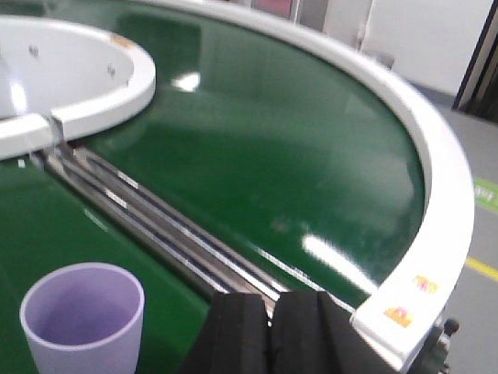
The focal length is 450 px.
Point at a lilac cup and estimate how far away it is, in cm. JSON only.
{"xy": [83, 334], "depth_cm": 35.7}
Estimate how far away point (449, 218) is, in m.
0.562
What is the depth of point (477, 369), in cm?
136.8
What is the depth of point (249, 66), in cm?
105.2
